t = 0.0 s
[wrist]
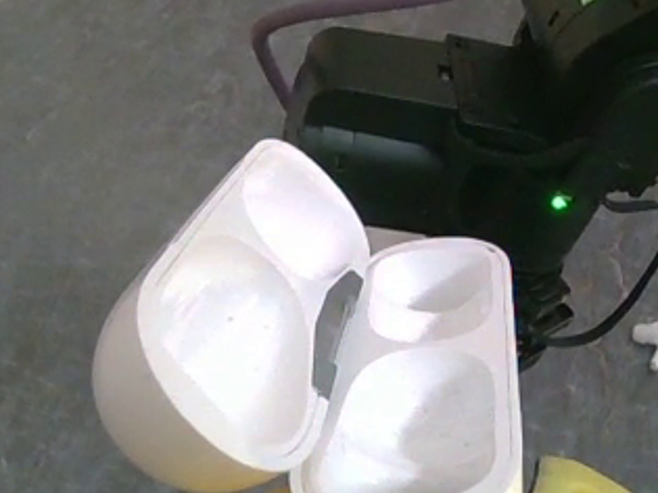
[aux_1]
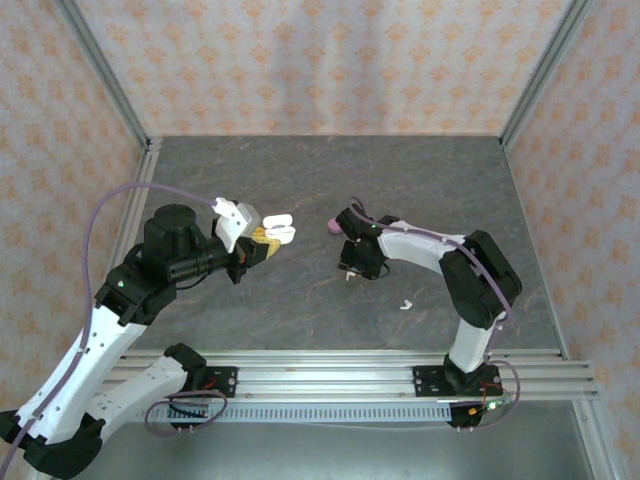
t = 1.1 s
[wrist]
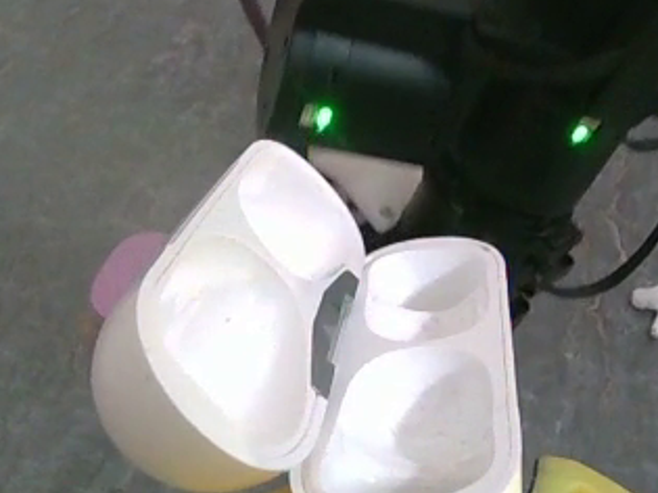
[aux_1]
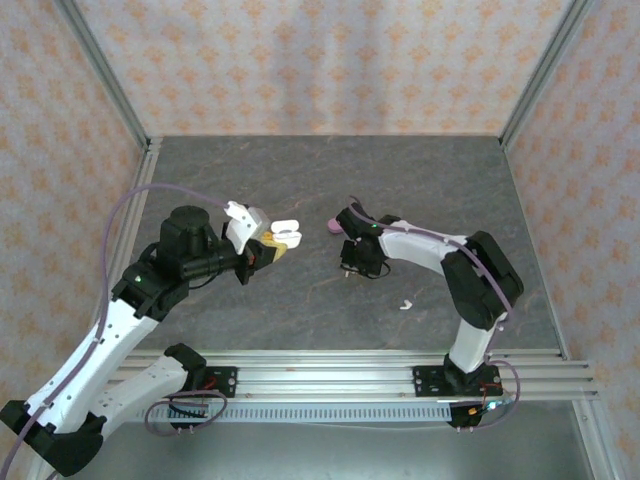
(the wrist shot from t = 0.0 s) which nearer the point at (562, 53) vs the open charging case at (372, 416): open charging case at (372, 416)
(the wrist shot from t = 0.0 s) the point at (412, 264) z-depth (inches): 4
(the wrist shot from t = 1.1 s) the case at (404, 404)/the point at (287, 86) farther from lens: point at (287, 86)
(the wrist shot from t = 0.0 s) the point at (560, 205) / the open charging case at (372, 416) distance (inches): 9
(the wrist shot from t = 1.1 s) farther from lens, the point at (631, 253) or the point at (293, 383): point at (631, 253)
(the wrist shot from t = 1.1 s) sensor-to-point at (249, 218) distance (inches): 4
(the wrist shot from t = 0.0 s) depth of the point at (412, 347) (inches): 3
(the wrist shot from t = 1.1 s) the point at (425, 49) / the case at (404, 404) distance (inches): 7
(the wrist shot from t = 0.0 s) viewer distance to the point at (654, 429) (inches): 18
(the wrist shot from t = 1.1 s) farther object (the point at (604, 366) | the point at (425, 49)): point at (604, 366)
